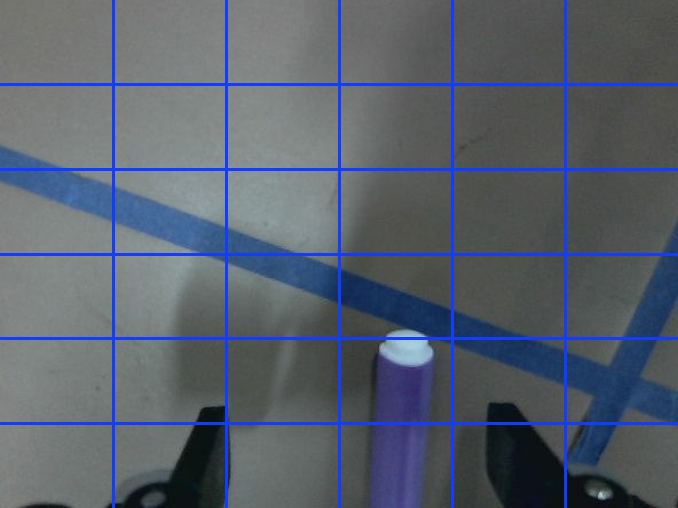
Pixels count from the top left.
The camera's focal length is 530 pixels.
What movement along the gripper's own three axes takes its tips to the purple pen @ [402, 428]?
Right: 14 millimeters, down: 0 millimeters, back: 1 millimeter.
